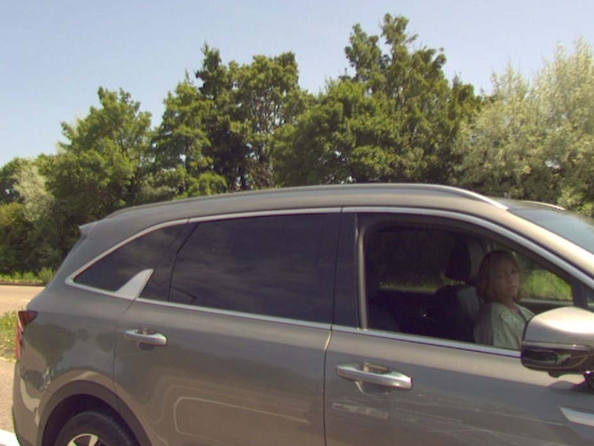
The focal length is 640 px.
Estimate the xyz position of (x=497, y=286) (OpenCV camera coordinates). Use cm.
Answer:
(95, 30, 317)

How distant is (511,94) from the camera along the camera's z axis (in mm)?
23592

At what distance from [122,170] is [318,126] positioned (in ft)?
31.4

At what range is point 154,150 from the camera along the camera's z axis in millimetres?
29040

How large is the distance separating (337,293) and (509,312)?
1.23 metres

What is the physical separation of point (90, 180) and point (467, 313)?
2643 cm

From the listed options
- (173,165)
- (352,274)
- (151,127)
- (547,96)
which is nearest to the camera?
(352,274)

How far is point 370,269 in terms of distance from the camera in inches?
88.3

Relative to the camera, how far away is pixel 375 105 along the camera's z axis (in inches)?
913

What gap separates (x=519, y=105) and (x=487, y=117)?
3.49 feet

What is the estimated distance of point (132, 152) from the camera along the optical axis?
32.0m

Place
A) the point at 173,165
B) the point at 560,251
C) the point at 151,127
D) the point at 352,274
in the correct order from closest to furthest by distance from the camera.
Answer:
1. the point at 560,251
2. the point at 352,274
3. the point at 173,165
4. the point at 151,127

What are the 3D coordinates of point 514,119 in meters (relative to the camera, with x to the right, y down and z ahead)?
(7.04, -3.27, 21.91)

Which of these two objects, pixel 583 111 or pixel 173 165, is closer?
pixel 583 111

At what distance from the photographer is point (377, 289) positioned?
2343 mm

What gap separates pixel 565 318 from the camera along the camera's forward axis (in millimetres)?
3225

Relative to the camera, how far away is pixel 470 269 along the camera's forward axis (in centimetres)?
308

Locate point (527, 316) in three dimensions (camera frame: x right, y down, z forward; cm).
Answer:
(98, 39, 285)

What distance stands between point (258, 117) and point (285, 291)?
31343 mm

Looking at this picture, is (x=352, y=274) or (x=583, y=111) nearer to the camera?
(x=352, y=274)

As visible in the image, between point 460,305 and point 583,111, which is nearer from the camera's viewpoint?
point 460,305

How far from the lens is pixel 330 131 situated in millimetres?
22927

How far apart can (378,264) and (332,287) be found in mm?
1579
